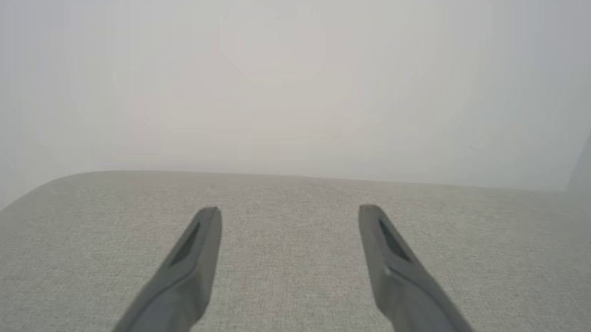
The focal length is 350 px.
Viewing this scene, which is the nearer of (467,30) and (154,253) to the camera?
(154,253)

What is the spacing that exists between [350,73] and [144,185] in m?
0.390

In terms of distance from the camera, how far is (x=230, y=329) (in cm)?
26.4

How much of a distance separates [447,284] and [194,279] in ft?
0.955

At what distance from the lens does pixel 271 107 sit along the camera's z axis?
636 millimetres

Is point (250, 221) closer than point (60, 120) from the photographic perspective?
Yes

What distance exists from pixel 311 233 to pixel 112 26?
47.6 centimetres

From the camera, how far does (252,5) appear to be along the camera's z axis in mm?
558

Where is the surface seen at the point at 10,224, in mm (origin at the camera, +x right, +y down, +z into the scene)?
(-324, 67, 386)

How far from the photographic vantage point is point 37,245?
0.350 meters

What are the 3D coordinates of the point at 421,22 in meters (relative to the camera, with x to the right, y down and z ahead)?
(0.219, -0.249, 0.591)

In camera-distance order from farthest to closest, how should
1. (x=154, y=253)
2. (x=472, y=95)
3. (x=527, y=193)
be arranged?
(x=472, y=95), (x=527, y=193), (x=154, y=253)

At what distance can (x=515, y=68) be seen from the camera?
0.640m

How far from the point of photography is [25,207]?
42.6cm

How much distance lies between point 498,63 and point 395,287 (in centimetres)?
69.6

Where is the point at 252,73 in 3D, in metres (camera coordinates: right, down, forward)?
(-0.075, -0.163, 0.608)

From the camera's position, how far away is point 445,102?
65.8 centimetres

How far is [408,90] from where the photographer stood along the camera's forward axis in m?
0.643

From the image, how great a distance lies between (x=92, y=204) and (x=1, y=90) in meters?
0.355

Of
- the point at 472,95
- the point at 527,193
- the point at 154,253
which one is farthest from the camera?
the point at 472,95

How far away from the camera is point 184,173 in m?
0.518

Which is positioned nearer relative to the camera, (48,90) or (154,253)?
(154,253)

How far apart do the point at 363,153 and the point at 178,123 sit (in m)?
0.360
